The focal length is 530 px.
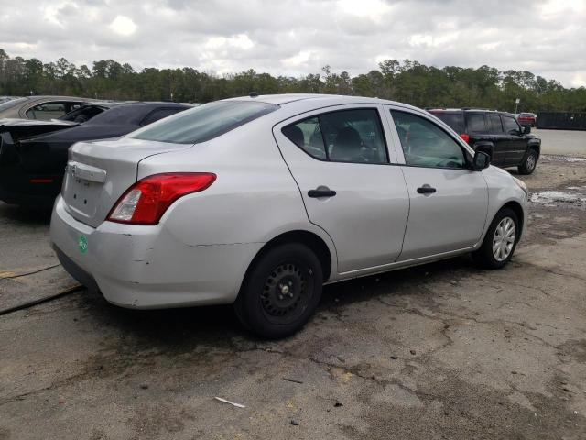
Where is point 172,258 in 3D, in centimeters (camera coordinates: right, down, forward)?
(-69, 22, 303)

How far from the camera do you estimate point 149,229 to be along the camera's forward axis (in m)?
2.97

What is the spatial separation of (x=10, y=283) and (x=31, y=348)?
4.53 ft

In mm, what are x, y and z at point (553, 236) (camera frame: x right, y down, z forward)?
(3601, 221, 7316)

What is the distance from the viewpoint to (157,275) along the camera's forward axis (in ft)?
9.92

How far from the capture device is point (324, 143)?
149 inches

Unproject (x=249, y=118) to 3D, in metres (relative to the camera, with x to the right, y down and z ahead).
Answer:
(-0.30, -0.69, 3.60)

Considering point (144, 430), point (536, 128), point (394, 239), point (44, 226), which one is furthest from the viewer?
point (536, 128)

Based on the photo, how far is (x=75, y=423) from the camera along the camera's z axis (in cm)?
262

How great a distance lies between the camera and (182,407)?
2.79 m

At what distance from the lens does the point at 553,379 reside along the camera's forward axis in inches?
129

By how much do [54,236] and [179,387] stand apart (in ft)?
5.02

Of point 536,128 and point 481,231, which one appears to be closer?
point 481,231

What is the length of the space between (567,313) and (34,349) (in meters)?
4.04

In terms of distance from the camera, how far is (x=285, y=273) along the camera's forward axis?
3.53 meters

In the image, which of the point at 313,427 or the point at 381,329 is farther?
the point at 381,329

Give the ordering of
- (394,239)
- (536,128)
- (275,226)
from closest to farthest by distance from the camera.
1. (275,226)
2. (394,239)
3. (536,128)

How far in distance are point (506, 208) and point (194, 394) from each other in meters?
3.83

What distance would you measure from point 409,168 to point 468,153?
97 centimetres

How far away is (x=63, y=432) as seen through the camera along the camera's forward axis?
2.55m

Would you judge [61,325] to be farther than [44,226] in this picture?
No

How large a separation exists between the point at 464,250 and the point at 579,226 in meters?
3.98

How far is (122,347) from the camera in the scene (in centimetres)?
342
